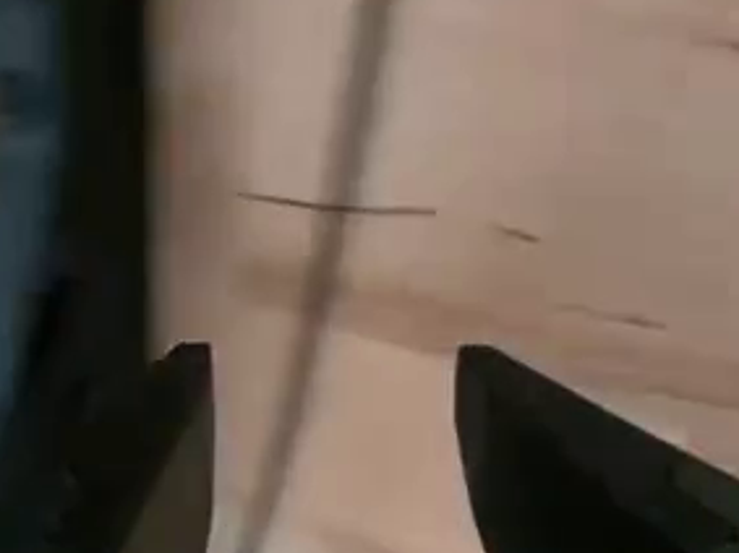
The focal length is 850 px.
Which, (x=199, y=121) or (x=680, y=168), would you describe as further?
(x=199, y=121)

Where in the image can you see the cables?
(293, 400)

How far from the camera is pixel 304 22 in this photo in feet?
0.45

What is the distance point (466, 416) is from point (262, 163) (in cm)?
6.6

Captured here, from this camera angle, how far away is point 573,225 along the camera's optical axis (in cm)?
13.5

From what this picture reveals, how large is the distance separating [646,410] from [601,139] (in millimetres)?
46

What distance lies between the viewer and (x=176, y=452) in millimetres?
72

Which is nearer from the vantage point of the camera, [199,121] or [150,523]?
[150,523]

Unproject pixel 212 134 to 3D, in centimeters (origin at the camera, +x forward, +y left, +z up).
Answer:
(15.3, 2.9, 2.6)

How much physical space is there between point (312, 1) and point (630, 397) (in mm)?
83

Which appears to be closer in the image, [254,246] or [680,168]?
[680,168]

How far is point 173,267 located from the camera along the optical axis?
169 millimetres

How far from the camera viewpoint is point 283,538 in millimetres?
187

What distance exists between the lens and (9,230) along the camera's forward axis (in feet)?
0.44

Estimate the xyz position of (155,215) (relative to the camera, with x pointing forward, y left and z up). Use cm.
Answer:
(16.2, 4.2, 1.2)

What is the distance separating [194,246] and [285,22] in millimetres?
49

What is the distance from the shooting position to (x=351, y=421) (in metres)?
0.17

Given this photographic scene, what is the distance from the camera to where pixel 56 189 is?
0.13 m
